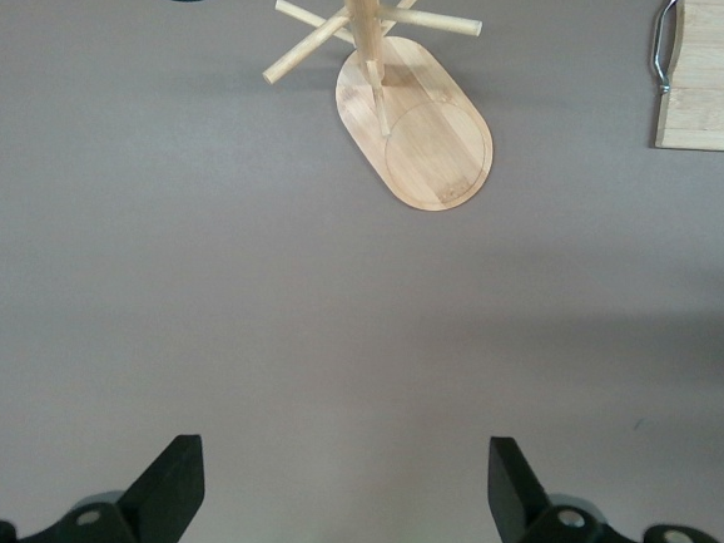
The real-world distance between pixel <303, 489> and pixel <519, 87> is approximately 59.9 cm.
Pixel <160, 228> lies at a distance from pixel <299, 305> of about 20.1 cm.
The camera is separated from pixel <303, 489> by 67.7 cm.
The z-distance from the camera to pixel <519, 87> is 57.4 cm.
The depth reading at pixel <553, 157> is 58.5 cm.
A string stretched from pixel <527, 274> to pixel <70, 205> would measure 58.8 cm.
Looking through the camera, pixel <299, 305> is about 63.2 cm away.
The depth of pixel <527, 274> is 61.0 cm.
